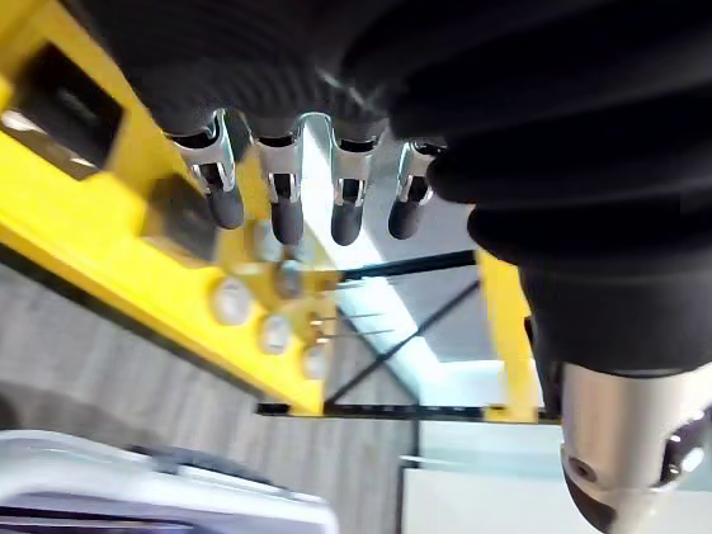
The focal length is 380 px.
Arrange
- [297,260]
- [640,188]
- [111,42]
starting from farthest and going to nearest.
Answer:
[297,260]
[111,42]
[640,188]

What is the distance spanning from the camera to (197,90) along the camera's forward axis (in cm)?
8.2

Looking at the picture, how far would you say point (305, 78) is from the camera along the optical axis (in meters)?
0.074

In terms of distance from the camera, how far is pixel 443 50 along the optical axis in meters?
0.055

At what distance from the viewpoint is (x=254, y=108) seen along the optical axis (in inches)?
3.38

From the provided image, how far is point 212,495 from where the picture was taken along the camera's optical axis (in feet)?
0.710

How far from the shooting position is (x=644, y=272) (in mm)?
55

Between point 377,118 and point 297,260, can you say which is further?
point 297,260

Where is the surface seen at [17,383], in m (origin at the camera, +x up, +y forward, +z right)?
(-0.170, 0.560, -0.491)

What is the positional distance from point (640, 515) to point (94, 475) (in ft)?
0.655

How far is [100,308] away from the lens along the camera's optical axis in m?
0.688

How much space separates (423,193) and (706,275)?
4.82 inches

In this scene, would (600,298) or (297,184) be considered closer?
(600,298)

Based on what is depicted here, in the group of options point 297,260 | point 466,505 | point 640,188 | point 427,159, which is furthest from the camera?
point 466,505

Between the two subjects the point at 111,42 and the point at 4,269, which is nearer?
the point at 111,42

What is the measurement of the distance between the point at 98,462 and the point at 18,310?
57.0 cm

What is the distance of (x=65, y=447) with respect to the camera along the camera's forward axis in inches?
5.96

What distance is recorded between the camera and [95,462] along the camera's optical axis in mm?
160

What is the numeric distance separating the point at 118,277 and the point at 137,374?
12.66 inches

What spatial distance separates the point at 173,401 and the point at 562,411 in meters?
0.865

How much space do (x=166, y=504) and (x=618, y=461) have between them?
20.3cm

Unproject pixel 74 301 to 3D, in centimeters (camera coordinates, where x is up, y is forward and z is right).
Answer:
(-5.9, 65.1, -46.8)

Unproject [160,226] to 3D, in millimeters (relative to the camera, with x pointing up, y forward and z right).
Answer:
(55, 551, -273)
